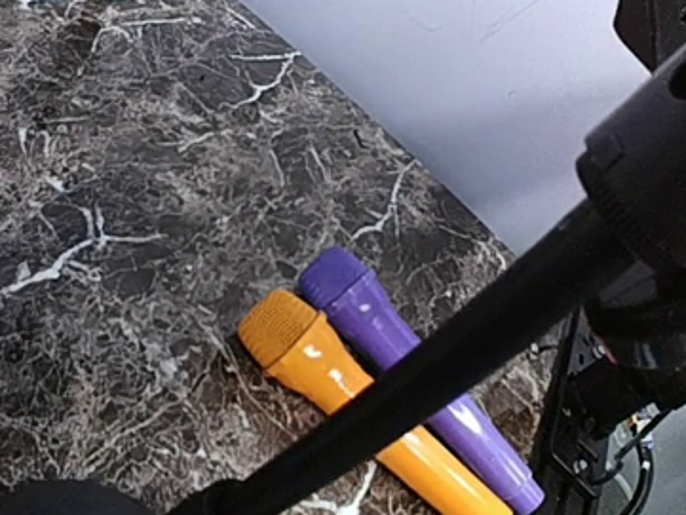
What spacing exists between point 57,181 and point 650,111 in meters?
0.372

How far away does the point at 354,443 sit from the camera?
125 mm

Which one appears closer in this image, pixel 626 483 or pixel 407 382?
pixel 407 382

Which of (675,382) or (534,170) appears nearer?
(675,382)

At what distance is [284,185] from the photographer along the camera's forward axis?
1.705ft

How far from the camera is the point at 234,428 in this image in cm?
34.9

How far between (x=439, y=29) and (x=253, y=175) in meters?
0.330

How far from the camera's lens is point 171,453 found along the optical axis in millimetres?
315

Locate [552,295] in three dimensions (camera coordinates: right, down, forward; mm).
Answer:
(33, 6, 99)

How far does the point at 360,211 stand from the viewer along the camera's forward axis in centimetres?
56.2

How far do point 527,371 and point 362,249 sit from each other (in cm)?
18.9

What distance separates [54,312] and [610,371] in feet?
1.484

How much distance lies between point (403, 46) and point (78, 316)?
52.6 centimetres

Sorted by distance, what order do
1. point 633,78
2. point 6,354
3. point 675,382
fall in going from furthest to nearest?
point 633,78, point 675,382, point 6,354

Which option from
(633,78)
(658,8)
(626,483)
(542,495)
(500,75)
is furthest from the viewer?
(500,75)

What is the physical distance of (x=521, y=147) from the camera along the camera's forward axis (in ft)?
2.363

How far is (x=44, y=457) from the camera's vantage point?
0.271 meters

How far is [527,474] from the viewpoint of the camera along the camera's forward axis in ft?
1.397

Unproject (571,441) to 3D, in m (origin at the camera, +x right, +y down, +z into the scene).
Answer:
(0.196, 0.157, 0.520)

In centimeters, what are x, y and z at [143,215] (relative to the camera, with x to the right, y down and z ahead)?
(-12.8, -2.7, 40.6)

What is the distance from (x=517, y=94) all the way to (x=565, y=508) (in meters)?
0.439

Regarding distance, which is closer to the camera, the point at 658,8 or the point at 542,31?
the point at 658,8

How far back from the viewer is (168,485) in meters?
0.303
